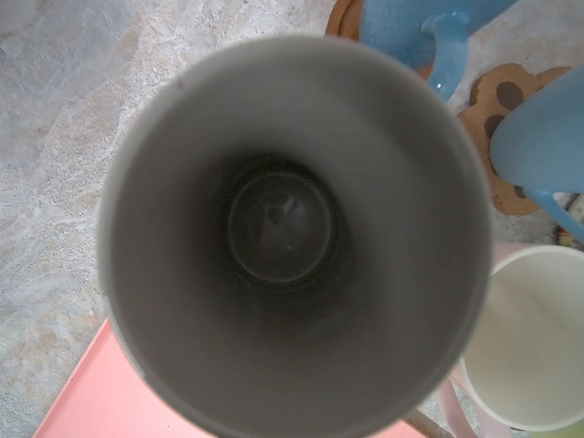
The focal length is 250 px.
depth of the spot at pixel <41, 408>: 19.8 cm.
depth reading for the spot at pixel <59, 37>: 20.0 cm.
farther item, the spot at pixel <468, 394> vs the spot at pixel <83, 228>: The spot at pixel <83, 228>.
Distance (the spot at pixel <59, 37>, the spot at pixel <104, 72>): 4.4 cm.
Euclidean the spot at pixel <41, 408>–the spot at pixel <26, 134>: 22.9 cm.
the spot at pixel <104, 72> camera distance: 20.4 cm.
